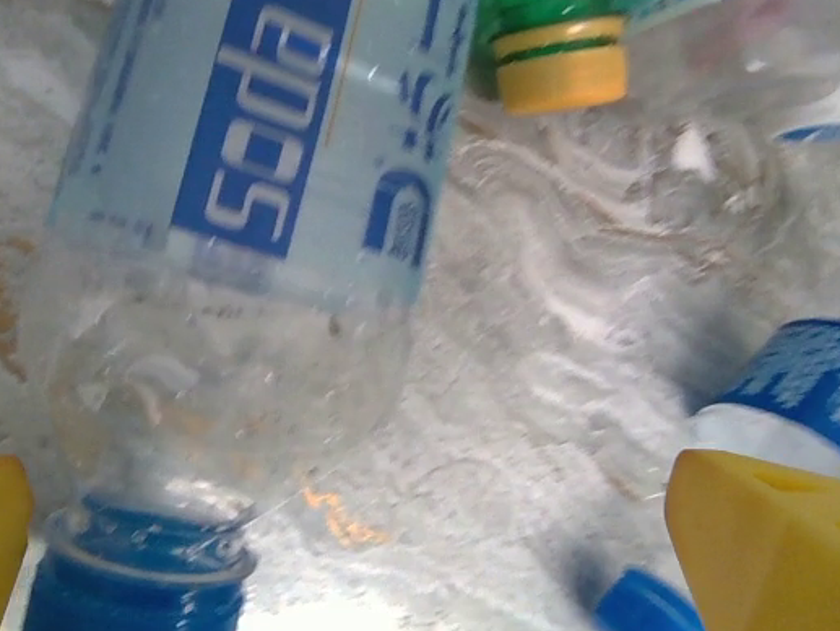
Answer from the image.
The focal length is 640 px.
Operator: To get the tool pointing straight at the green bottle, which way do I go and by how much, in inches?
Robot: Right by 1.9 inches, up by 2.2 inches
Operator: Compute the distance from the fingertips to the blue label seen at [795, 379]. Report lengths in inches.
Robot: 6.1 inches
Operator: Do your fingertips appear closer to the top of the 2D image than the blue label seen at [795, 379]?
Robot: No
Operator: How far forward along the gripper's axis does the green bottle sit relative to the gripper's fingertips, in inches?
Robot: 3.4 inches
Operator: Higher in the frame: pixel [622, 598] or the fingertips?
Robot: The fingertips
